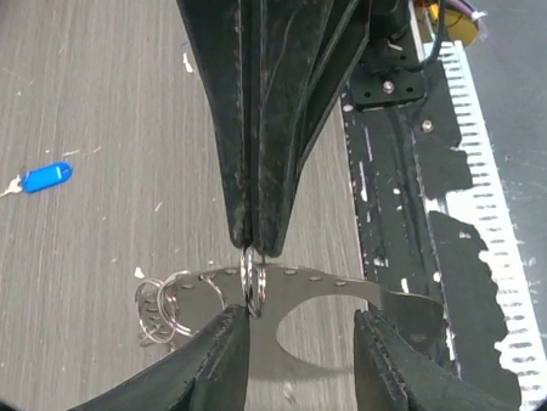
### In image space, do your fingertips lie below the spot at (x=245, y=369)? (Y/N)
N

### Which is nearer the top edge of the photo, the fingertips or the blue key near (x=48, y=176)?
the blue key near (x=48, y=176)

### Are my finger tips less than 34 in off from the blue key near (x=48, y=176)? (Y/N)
Y

